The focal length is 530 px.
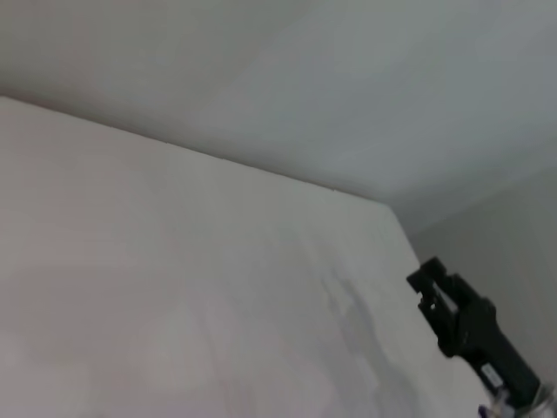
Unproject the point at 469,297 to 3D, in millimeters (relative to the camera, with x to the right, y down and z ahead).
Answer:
(173, 76, 471)

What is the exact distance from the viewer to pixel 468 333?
0.443m

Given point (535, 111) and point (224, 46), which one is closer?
point (224, 46)

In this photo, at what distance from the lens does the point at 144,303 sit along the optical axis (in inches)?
13.72

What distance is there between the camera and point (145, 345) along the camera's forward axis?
331 mm

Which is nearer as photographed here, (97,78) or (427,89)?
(97,78)

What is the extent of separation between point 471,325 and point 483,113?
1.051 ft

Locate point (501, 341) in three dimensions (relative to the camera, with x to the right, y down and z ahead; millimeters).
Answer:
(193, 110, 451)

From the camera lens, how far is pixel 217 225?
1.506ft

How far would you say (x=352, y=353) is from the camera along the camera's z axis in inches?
20.33

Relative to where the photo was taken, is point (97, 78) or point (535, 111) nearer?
point (97, 78)

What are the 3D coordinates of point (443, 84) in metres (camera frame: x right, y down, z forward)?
(0.181, -0.135, 0.568)

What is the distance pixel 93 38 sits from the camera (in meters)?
0.345

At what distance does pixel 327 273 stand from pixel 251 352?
0.609 feet

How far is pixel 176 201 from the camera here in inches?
16.98

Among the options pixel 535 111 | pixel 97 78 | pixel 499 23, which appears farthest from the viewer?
pixel 535 111

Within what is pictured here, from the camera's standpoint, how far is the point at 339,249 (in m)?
0.625

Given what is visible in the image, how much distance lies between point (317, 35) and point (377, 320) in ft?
1.069

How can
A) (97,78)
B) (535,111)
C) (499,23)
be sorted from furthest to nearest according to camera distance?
1. (535,111)
2. (499,23)
3. (97,78)

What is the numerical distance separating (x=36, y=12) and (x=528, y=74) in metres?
0.524

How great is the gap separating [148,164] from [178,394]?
0.186 metres

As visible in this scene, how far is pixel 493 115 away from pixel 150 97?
45.9cm

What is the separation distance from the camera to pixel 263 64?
1.414 ft
